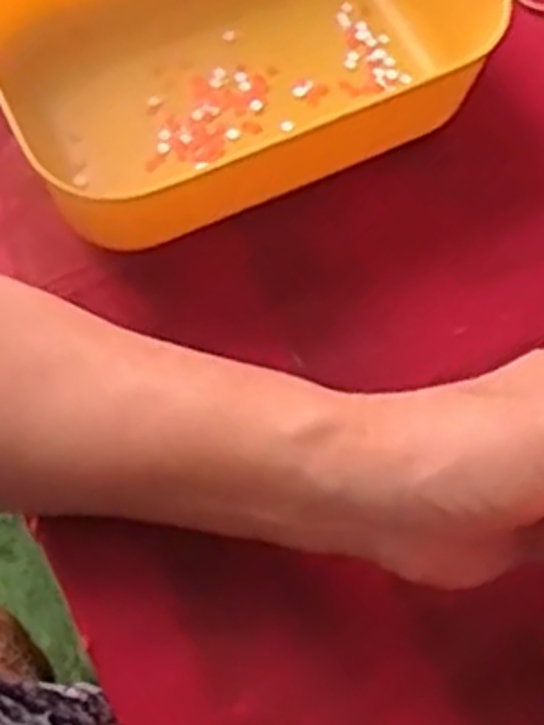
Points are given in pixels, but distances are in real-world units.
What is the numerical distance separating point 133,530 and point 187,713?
0.209 feet

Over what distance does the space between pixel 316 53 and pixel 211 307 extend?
131 millimetres

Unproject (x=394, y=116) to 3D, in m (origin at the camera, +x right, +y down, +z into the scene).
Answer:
(0.046, -0.092, 0.403)

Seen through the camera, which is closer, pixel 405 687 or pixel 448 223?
pixel 405 687

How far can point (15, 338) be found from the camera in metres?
0.334

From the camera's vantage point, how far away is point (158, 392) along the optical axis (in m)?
0.323

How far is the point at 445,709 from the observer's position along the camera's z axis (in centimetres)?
35.5

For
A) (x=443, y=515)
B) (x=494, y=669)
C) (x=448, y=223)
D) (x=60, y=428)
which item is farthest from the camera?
(x=448, y=223)

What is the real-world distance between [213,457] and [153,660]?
8.9cm

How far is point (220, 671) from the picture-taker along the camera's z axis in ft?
1.172

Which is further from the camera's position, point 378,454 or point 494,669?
point 494,669

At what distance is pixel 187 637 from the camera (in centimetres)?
35.9

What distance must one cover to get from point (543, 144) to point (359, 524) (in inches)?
8.64

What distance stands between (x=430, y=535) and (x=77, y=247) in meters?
0.198

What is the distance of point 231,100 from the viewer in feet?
1.477

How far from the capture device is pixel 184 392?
322 millimetres

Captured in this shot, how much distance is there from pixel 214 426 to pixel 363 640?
0.103m

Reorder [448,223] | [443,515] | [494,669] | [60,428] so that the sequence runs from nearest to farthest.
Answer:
[443,515], [60,428], [494,669], [448,223]

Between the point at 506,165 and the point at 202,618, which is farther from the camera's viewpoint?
the point at 506,165

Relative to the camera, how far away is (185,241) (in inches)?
16.37

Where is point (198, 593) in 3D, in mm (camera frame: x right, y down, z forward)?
(-25, 79, 364)

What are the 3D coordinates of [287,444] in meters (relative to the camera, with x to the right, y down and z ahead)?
(0.004, 0.023, 0.301)

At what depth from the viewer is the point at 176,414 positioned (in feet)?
1.037
